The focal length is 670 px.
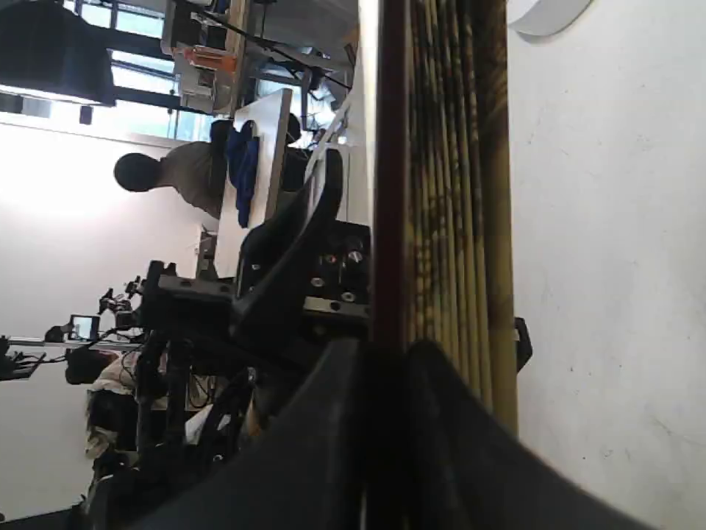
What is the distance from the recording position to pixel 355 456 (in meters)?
0.078

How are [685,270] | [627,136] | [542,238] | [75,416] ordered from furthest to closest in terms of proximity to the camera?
[75,416], [542,238], [627,136], [685,270]

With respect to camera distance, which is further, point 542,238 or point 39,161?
point 39,161

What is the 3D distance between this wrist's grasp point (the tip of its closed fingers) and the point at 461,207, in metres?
0.041

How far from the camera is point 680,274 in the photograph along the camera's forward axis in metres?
0.309

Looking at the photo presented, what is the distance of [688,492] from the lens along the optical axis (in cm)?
29.6

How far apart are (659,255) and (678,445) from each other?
0.089 metres

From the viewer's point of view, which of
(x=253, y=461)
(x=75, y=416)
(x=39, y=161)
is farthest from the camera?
(x=39, y=161)

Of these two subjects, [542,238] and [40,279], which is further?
[40,279]

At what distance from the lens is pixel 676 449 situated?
11.99 inches

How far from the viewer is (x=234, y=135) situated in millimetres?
2234

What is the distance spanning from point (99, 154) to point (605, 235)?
456.0 cm

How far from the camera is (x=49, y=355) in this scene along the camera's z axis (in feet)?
6.892

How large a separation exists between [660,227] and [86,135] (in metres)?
4.692

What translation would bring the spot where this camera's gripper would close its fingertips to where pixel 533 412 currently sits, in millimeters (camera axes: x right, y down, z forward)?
(108, 70, 301)

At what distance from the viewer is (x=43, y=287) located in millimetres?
4055

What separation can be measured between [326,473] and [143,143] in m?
4.766

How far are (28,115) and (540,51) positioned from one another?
4783mm

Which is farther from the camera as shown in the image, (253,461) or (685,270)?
(685,270)

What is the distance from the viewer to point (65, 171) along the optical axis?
4.394m

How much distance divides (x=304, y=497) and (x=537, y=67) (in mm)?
436

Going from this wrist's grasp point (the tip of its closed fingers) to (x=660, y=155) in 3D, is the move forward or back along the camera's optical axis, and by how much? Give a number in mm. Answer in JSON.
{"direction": "forward", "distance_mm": 205}

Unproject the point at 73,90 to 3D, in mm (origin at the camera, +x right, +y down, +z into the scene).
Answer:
(-1608, -1007, 3917)

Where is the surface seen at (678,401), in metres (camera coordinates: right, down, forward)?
(0.149, 0.062, 0.305)

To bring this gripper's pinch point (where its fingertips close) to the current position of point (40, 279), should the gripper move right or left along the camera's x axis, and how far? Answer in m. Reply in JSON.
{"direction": "left", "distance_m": 1.847}

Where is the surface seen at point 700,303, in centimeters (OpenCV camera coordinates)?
(15.6, 1.7, 29.6)

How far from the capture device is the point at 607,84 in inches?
14.70
